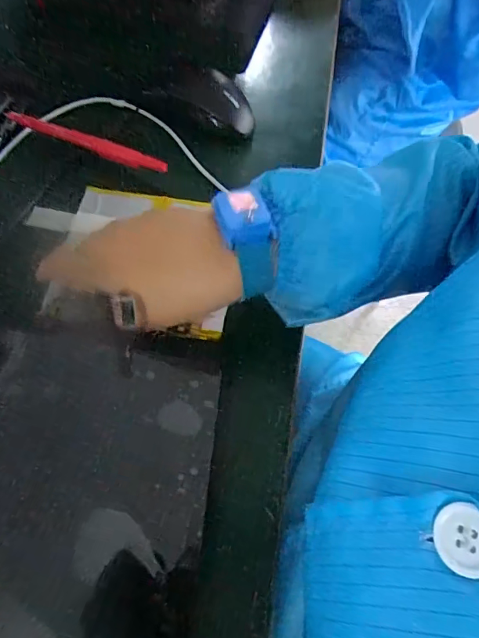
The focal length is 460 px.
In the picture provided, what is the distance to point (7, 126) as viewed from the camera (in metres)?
0.400

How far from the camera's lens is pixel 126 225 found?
11.20 inches

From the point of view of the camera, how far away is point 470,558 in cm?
13.0

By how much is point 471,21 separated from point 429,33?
0.052 meters

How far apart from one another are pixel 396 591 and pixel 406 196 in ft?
0.717

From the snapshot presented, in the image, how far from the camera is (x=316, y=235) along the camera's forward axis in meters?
0.263

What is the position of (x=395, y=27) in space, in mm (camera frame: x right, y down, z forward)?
(215, -402, 636)

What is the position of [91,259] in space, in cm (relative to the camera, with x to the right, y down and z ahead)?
(-8.7, -3.5, 26.9)

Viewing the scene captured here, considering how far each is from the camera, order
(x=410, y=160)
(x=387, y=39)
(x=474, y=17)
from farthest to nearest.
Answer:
(x=387, y=39) → (x=474, y=17) → (x=410, y=160)

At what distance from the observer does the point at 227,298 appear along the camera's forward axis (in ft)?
0.876

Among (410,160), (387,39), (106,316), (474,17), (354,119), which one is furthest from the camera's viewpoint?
(354,119)

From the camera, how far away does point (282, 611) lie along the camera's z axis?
0.778 ft

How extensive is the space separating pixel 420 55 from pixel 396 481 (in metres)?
0.626

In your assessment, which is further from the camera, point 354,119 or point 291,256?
point 354,119

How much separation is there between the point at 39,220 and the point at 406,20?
0.538 m

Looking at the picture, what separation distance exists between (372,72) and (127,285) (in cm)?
63.0

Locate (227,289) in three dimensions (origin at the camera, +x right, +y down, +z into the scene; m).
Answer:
(-0.007, -0.017, 0.263)

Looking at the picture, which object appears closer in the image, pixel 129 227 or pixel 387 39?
pixel 129 227

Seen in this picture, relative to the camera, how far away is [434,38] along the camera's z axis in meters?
0.618

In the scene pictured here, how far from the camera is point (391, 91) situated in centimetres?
73.0

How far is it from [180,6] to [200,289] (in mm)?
340

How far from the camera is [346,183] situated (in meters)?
0.265

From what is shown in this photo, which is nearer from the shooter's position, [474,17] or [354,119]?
[474,17]
